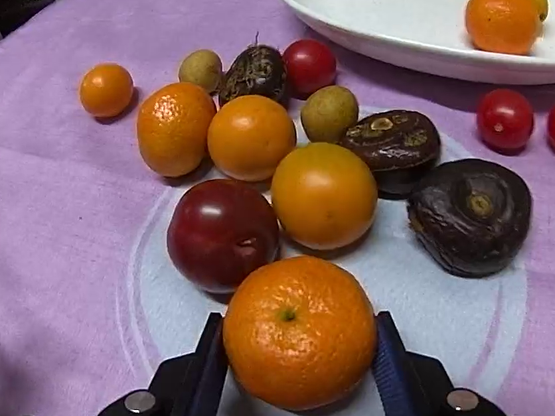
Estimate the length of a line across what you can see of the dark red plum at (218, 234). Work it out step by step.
True size ≈ 3.9 cm
Edge pixels: (176, 268), (264, 198)
Size in pixels = √((264 - 176)² + (268 - 198)²) = 112 px
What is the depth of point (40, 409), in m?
0.12
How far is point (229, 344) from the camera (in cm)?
10.8
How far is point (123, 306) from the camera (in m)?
0.15
